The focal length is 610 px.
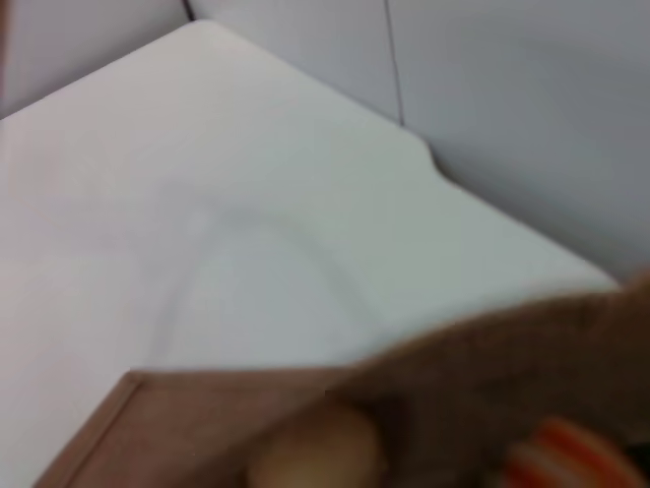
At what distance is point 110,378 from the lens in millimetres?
403

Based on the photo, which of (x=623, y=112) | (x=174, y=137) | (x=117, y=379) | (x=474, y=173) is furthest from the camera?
(x=174, y=137)

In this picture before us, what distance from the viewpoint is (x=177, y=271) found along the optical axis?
0.463 meters

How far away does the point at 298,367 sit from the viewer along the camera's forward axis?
378 mm

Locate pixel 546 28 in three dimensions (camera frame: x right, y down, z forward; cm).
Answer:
(12.0, -12.0, 34.5)

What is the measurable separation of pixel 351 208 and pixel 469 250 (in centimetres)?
10.1

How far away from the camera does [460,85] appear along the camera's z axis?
1.436 ft

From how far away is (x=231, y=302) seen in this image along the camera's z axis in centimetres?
43.0

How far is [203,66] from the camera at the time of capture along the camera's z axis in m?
0.689

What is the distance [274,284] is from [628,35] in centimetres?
26.1

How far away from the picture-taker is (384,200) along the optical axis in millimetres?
475

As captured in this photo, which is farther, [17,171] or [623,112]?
[17,171]

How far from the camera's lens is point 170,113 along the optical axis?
2.073ft

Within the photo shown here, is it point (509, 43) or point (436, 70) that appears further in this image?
point (436, 70)

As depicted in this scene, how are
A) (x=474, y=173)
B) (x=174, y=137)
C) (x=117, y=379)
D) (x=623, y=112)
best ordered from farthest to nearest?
(x=174, y=137), (x=474, y=173), (x=117, y=379), (x=623, y=112)

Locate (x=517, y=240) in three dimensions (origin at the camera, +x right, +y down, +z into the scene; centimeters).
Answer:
(12.6, -0.3, 41.9)

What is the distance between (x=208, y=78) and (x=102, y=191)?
0.187m

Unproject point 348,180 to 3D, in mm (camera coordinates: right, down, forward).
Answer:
(14, -53, 500)

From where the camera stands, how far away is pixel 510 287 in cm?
39.0

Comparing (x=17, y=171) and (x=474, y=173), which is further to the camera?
(x=17, y=171)

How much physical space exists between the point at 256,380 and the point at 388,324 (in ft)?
0.292

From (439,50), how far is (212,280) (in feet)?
0.754

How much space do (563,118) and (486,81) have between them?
0.205 feet
